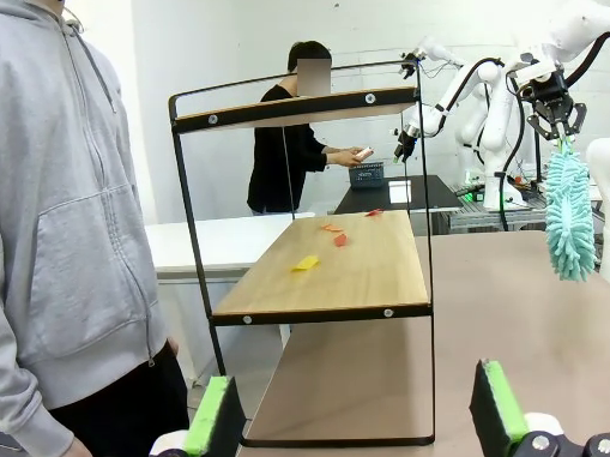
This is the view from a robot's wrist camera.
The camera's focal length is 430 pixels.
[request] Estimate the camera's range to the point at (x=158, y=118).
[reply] Around 2.069 metres.
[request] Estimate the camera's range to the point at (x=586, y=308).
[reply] Around 0.607 metres.
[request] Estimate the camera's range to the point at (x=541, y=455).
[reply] Around 0.079 metres.
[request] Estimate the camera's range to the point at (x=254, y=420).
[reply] Around 0.472 metres.
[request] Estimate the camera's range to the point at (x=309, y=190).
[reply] Around 3.751 metres.
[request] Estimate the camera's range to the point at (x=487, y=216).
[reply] Around 1.907 metres.
